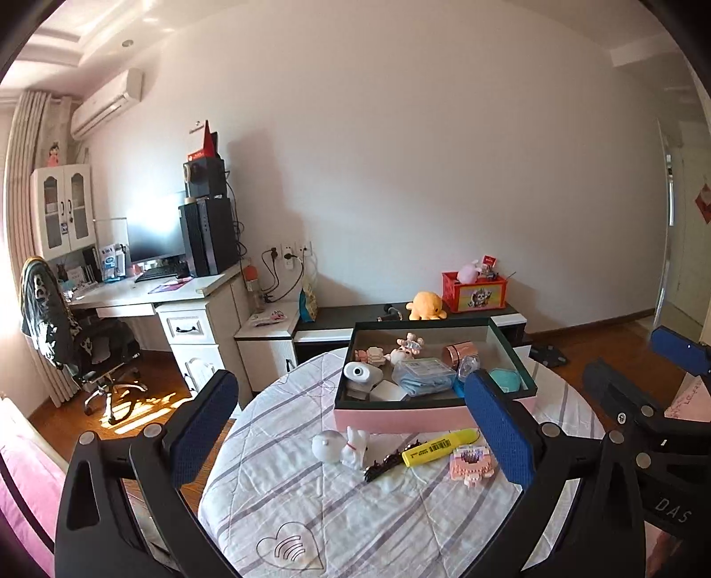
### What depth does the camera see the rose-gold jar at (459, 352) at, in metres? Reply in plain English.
Seen from the camera, the rose-gold jar at (459, 352) lies at a depth of 0.429 m.

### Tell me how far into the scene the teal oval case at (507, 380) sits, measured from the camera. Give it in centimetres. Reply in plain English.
The depth of the teal oval case at (507, 380) is 34.8 cm.

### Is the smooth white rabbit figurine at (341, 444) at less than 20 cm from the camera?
no

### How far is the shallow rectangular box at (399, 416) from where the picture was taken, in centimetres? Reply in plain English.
The shallow rectangular box at (399, 416) sits 32.6 cm from the camera.

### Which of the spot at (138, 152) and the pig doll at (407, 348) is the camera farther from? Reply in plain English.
Between the spot at (138, 152) and the pig doll at (407, 348), the object deeper in the scene is the spot at (138, 152).

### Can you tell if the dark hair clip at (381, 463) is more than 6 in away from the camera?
yes

